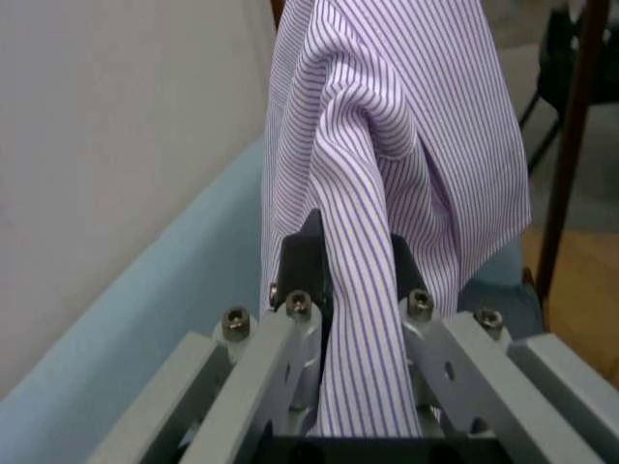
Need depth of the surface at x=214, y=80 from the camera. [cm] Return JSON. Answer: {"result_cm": 85.6}
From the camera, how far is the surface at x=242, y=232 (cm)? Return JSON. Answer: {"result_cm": 80.2}
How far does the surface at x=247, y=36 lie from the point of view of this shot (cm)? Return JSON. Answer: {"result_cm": 95.2}
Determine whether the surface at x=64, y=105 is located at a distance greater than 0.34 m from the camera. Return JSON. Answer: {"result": true}
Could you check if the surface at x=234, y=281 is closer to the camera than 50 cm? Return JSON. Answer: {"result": false}
